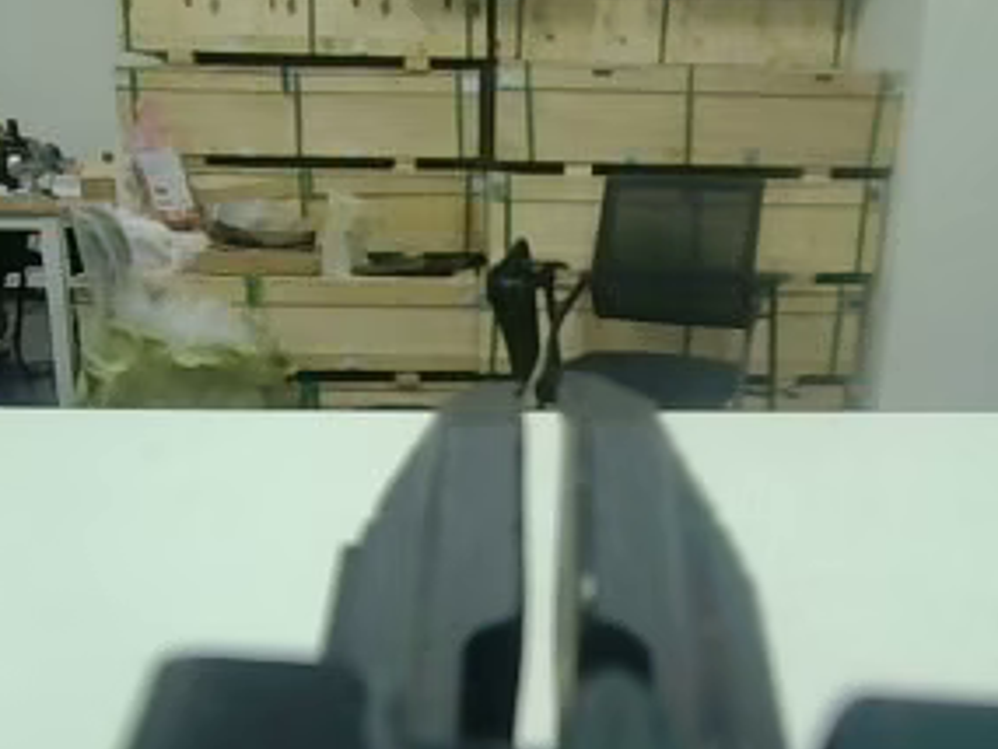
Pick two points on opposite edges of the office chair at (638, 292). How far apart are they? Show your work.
Real span ≈ 68.2 cm
Opposite edges: (491, 292), (772, 292)
Span in the image = 772 − 491 = 281 px
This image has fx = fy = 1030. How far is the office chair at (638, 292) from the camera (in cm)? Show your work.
Depth = focal length × real span / span in the image = 1030 × 68.2 / 281 = 250.0 cm
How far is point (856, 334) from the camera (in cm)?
266.8
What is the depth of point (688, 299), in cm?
242.9
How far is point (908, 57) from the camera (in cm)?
239.2
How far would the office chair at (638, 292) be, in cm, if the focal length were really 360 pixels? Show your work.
Depth = focal length × real span / span in the image = 360 × 68.2 / 281 = 87.4 cm
